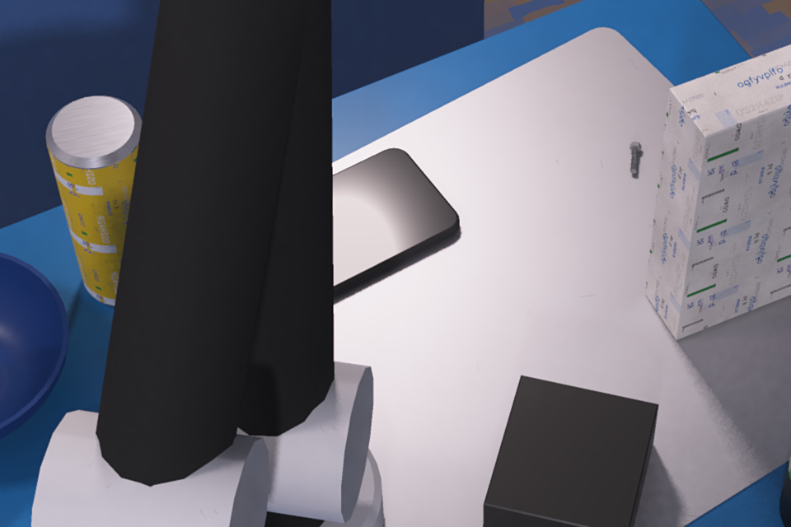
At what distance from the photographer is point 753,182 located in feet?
3.35

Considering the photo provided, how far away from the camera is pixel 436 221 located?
1.16 metres

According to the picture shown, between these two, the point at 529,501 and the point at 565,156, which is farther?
the point at 565,156

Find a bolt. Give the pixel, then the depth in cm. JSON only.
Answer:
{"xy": [635, 151], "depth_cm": 119.4}

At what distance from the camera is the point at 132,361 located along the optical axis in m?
0.81

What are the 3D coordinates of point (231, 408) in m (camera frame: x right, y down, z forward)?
(-0.071, 0.063, 0.831)

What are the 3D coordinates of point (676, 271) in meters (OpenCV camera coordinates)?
(0.157, 0.004, 1.071)

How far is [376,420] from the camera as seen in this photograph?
1084 mm

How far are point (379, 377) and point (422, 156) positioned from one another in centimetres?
16.9

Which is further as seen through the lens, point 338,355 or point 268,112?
point 338,355

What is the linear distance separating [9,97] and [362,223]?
1.496 feet

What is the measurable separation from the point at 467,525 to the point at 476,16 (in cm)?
74.9

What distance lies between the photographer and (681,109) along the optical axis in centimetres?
98.7

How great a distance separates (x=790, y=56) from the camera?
1.00 meters

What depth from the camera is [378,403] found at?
3.577 feet

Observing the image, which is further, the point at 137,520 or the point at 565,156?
the point at 565,156

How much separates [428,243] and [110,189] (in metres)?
0.20

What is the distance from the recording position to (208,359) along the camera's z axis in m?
0.81
